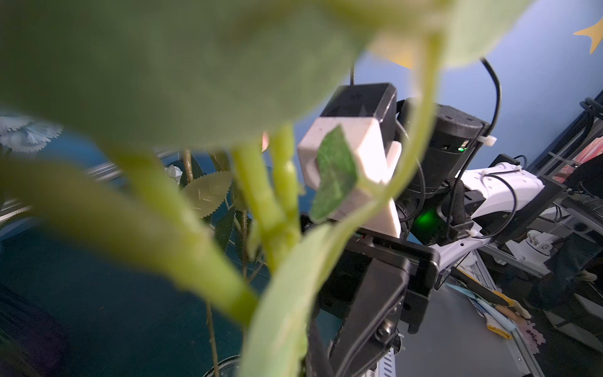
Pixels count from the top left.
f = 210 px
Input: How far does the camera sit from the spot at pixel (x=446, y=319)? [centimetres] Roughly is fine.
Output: Approx. 61 centimetres
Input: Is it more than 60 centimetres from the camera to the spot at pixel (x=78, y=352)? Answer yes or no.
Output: No
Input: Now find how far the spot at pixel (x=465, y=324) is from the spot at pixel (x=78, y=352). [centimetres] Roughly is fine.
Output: Approx. 90 centimetres
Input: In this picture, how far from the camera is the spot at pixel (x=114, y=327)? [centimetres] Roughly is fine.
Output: Approx. 36 centimetres
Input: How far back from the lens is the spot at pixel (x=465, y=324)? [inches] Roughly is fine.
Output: Approx. 24 inches
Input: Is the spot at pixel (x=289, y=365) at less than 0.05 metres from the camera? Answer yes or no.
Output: No
